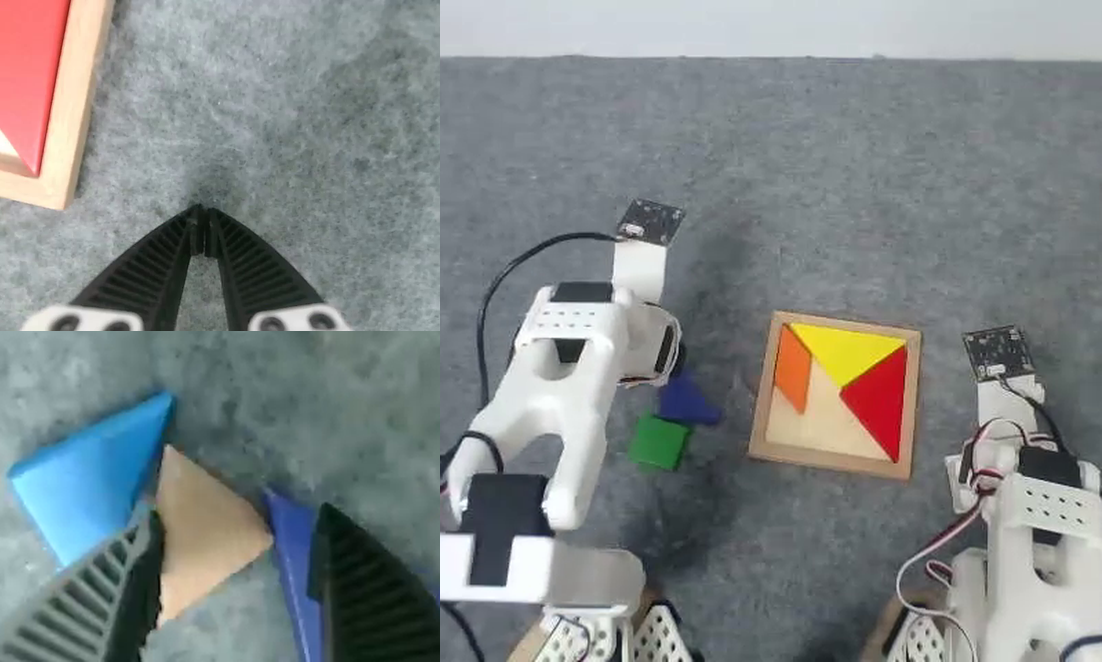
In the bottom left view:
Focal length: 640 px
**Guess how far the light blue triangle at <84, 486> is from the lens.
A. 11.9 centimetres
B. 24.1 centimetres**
A

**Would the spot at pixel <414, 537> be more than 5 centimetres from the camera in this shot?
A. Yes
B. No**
A

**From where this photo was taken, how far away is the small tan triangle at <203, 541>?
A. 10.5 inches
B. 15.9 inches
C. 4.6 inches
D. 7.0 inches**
C

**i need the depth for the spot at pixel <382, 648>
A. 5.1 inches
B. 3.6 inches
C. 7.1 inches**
B

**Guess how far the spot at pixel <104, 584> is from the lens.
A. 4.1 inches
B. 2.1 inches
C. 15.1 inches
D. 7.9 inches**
A

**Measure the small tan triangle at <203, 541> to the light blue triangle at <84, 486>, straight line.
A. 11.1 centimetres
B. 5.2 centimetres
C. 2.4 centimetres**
C

